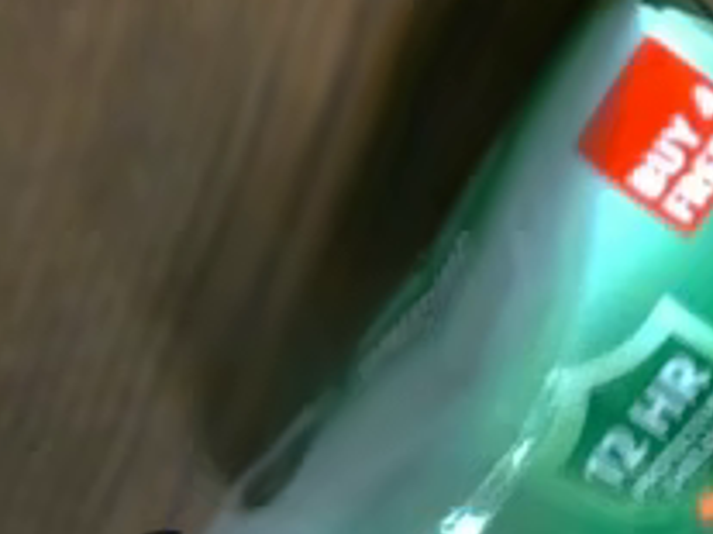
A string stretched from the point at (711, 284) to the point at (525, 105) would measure 3.3 cm.
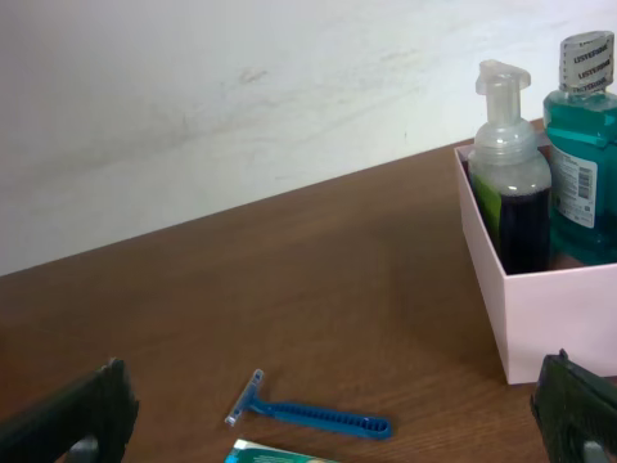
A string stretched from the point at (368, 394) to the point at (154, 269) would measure 36.0 cm.
